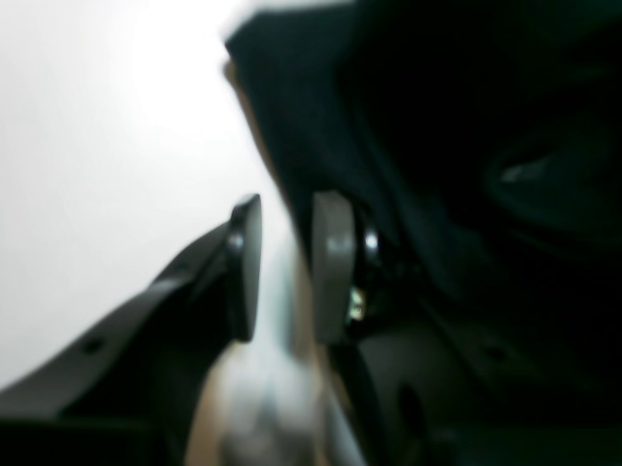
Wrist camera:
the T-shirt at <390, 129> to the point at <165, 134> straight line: 8cm.
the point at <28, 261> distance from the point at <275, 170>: 9cm.
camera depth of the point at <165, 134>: 12cm.
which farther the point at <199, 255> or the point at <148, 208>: The point at <148, 208>.
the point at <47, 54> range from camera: 11cm.
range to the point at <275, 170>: 13cm.
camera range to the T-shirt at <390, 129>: 13cm.
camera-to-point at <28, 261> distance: 11cm.
